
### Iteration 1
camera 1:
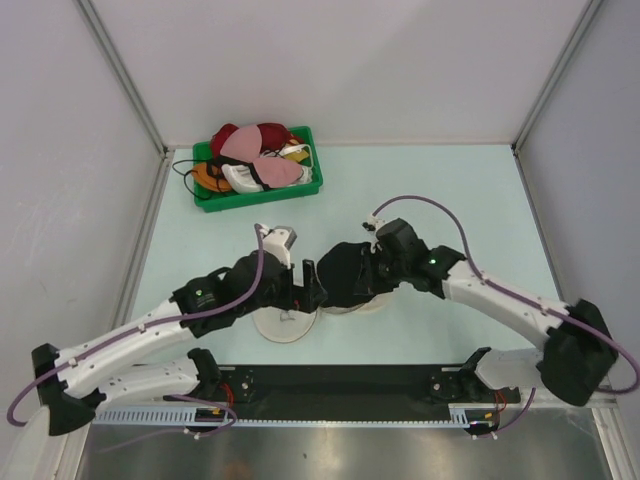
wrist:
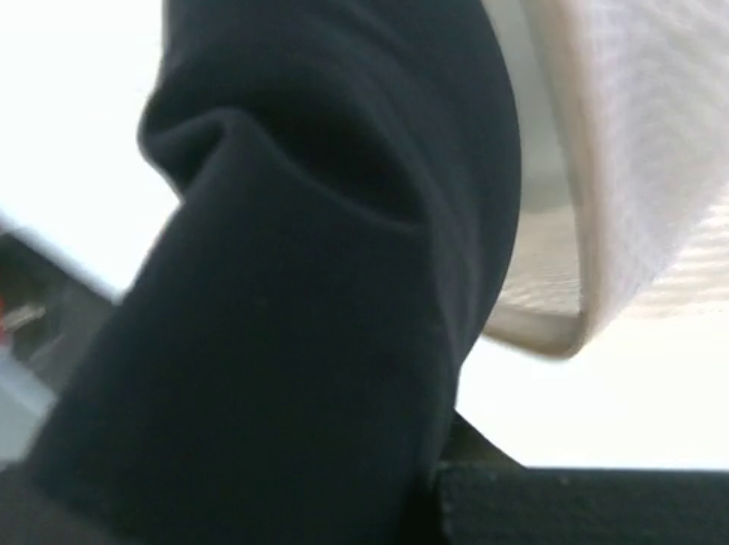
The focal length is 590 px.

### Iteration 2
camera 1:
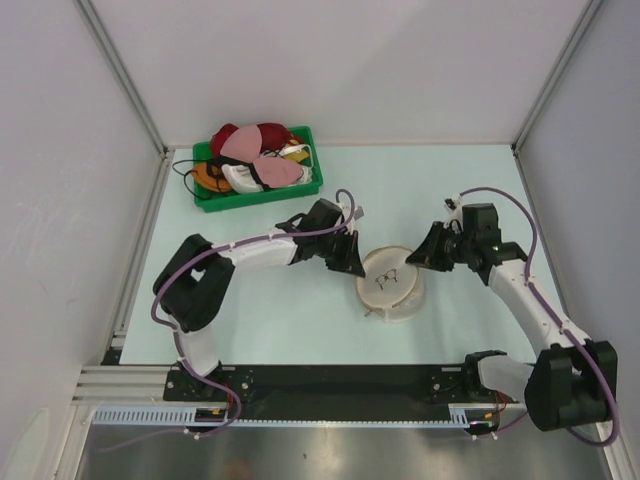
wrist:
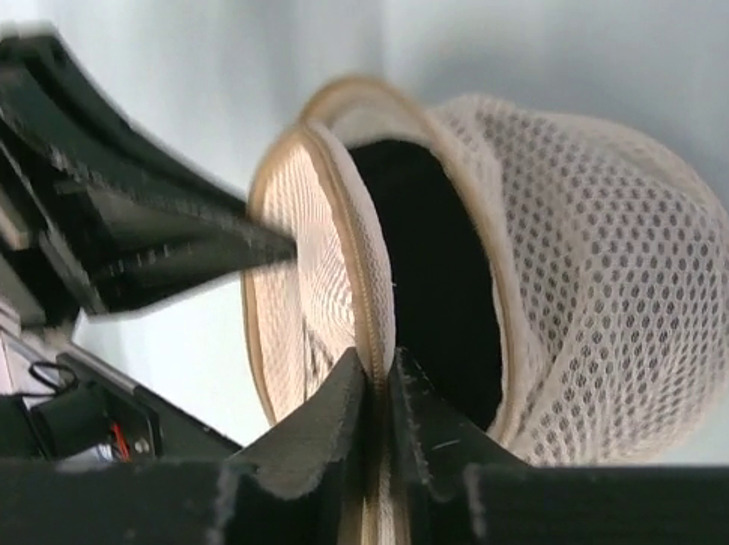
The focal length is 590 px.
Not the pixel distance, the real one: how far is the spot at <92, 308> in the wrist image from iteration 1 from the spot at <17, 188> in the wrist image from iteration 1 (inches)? 3.9
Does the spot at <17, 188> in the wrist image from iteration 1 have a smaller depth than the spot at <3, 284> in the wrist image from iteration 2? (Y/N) N
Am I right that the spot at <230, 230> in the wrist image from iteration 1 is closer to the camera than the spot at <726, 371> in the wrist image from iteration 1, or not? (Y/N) Y
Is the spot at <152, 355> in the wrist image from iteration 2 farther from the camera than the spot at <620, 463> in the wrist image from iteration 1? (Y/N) Y
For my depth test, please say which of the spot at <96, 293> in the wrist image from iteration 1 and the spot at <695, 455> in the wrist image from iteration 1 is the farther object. spot at <96, 293> in the wrist image from iteration 1
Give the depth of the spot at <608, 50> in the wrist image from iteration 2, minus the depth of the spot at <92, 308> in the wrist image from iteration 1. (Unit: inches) -7.1
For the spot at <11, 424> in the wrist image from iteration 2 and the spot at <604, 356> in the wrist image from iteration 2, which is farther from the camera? spot at <11, 424> in the wrist image from iteration 2
